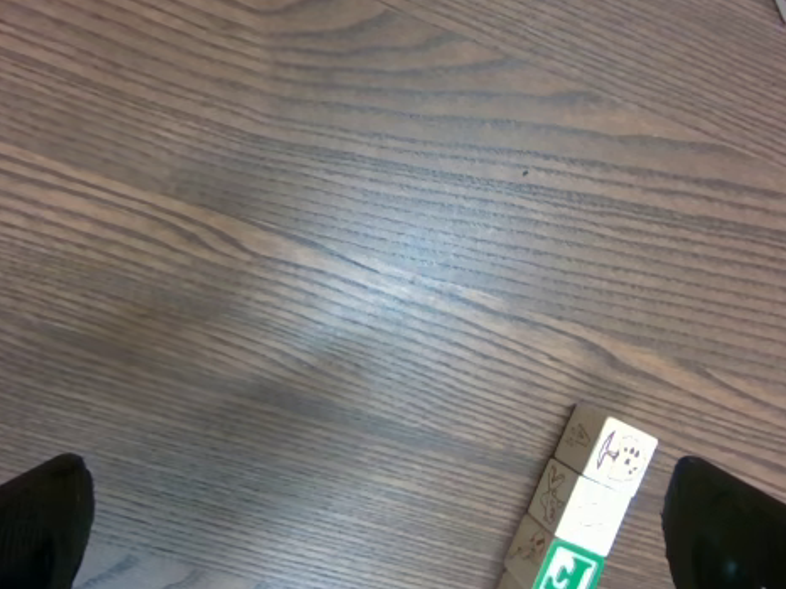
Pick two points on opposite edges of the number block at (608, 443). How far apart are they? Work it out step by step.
Real size ≈ 3.0 cm
Edges: (591, 478), (620, 421)
Apparent size = √((620 - 591)² + (478 - 421)²) = 64 px
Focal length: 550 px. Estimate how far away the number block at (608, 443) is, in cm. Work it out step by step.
Distance = focal length · real size / apparent size = 550 · 3.0 / 64 = 25.8 cm
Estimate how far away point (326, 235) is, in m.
0.26
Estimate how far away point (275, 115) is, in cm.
25.9
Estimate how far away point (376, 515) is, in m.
0.27
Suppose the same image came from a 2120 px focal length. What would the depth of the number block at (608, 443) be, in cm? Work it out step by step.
Distance = focal length · real size / apparent size = 2120 · 3.0 / 64 = 99.4 cm
